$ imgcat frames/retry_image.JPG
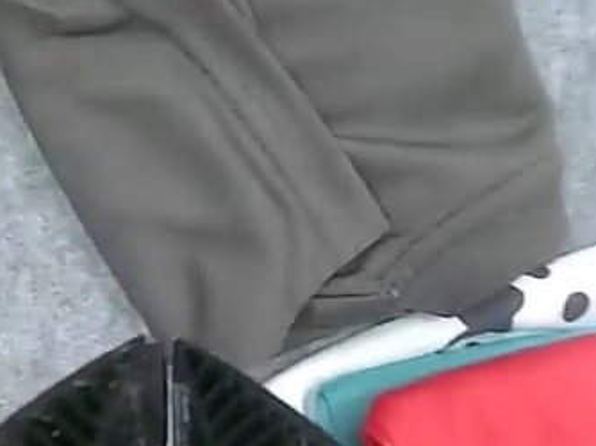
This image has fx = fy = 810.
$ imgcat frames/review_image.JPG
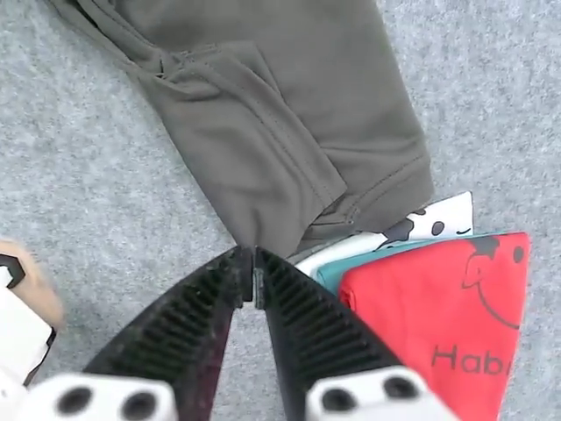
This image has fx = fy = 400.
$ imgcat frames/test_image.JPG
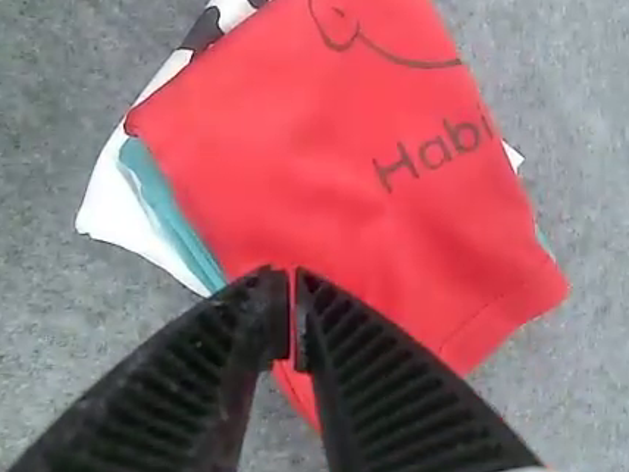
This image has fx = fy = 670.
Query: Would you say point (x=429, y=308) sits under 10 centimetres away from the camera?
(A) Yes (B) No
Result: B
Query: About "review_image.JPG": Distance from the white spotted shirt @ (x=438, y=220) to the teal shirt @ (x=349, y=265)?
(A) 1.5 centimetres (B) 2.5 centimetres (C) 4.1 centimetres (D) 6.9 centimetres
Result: D
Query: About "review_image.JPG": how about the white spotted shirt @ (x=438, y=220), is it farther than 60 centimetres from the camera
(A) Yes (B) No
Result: B
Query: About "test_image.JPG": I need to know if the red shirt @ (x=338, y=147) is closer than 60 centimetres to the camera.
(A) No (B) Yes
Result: B
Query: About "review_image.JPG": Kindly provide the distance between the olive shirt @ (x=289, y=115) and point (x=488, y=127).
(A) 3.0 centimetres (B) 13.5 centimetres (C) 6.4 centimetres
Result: B
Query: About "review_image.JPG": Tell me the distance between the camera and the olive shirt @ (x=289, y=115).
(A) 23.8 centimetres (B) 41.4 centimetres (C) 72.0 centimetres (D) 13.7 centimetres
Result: A
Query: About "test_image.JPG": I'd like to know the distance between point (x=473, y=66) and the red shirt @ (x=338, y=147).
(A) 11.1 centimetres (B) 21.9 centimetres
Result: A
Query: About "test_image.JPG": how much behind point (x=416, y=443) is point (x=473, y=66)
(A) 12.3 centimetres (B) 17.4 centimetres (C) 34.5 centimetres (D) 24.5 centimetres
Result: D
